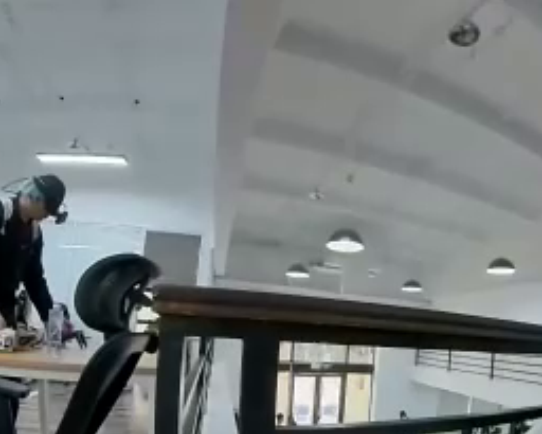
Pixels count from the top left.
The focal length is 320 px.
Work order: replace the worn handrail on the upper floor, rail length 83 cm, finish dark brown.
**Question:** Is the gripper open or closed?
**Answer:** No gripper can be clearly seen in this photo, so I can't tell whether it is open or closed.

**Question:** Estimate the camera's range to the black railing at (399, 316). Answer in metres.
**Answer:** 0.6 metres.

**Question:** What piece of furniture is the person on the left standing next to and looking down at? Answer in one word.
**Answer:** Table

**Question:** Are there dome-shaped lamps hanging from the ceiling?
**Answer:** Yes, several.

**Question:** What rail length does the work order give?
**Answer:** 83 cm

